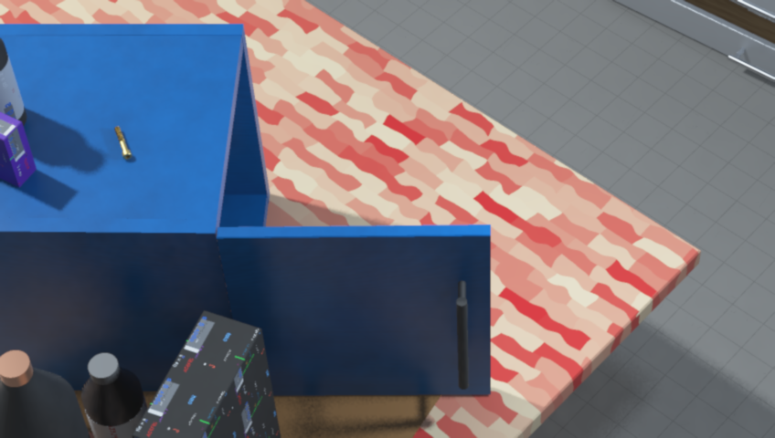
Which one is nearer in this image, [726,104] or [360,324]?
[360,324]

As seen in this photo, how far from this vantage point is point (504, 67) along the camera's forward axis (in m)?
3.089

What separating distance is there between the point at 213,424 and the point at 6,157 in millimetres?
335

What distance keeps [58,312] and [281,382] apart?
255mm

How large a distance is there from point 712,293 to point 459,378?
3.411ft

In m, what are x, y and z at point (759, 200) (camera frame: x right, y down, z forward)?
(0.616, -0.031, 2.877)

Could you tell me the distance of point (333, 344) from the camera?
1.840 metres

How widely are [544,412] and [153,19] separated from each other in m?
0.783

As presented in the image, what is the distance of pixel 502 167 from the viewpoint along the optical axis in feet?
6.943

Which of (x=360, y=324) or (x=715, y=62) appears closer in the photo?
(x=360, y=324)

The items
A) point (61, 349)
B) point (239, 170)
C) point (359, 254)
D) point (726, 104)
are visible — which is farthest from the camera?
point (726, 104)

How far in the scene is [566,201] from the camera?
2.079 m

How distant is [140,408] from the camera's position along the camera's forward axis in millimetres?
1803

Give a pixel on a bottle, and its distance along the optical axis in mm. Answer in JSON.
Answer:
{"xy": [112, 399], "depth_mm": 1774}

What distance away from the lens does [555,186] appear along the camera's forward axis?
2094 millimetres

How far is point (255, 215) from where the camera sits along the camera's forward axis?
206.3 centimetres

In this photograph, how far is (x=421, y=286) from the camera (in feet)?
5.759

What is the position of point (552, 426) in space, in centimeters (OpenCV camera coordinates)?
(24.9, 31.4, 262.6)
